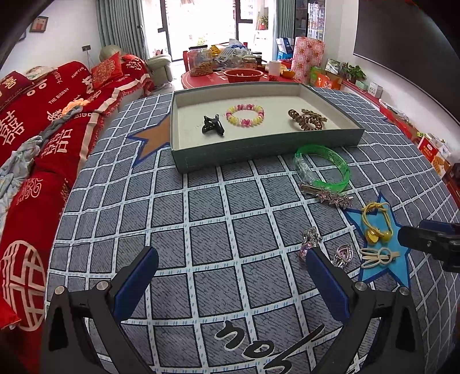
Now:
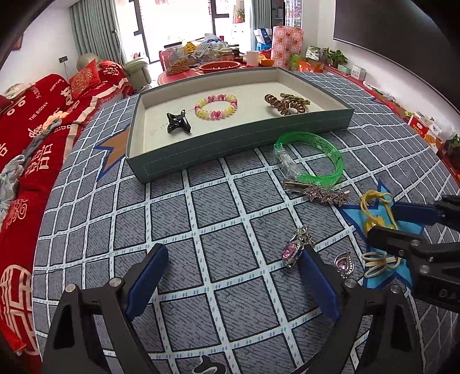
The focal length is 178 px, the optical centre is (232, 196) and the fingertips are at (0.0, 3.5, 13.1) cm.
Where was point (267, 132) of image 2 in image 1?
[289, 143]
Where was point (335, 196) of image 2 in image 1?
[341, 200]
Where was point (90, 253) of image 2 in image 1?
[124, 229]
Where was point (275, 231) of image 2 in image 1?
[292, 222]
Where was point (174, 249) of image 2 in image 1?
[209, 229]
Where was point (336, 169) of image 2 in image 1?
[344, 179]
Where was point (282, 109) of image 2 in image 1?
[303, 124]
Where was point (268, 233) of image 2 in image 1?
[286, 223]
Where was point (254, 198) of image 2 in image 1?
[277, 195]
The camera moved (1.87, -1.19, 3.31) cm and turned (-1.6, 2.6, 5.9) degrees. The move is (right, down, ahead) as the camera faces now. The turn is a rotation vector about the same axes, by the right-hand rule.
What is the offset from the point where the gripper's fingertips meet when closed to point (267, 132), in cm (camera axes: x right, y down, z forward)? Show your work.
Match in image 1: (289, 143)
Lens distortion: small
Corrected for the turn = (289, 143) rotated by (1.6, -2.6, -5.9) degrees = (275, 133)
Shift in x = 275 - 267 = 8 px, too small to triangulate
Depth by eye ~ 17.1 cm
Right of the camera ~ 3.7 cm
Down from the camera ~ -6.6 cm
Offset = (right, down, depth) - fingertips = (3.7, -6.6, 17.1) - (0.0, 3.5, 13.1) = (3.7, -10.1, 4.0) cm
Is that point where the fingertips would close? no
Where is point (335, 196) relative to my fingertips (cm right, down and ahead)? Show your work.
Match in image 1: (341, 200)
Lens distortion: noticeable, but triangulation still works here
Corrected for the turn = (341, 200) rotated by (1.6, -2.6, -5.9) degrees = (330, 184)
Shift in y = 184 - 196 = -12 px
Pixels from centre = 184 - 196 = -12 px
Depth = (focal length * move down - pixels from centre * move ahead) / shift = (178 * (-1.19) - (-12) * 3.31) / (-12) = (-211.82 - (-39.72)) / (-12) = -172.1 / (-12) = 14.3 cm
Right of the camera ~ 9.5 cm
Down from the camera ~ 0.0 cm
Offset = (right, down, depth) - fingertips = (9.5, 0.0, 14.3) - (0.0, 3.5, 13.1) = (9.5, -3.5, 1.2) cm
Is that point where the fingertips would close? no
